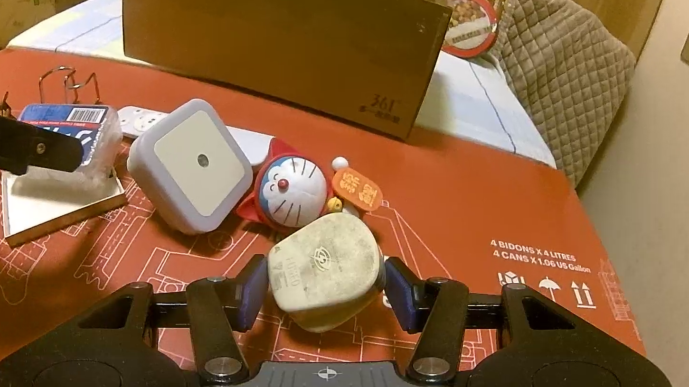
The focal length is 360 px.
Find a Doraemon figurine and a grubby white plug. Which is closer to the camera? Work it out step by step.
Doraemon figurine: pixel (292, 193), depth ≈ 18.4 cm
Grubby white plug: pixel (325, 273), depth ≈ 12.8 cm
Compare the depths: 12.8 < 18.4
Closer: grubby white plug
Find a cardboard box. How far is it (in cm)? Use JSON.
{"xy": [280, 27], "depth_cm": 28.5}
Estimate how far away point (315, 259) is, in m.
0.13
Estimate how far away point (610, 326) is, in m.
0.19
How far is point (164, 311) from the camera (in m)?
0.08
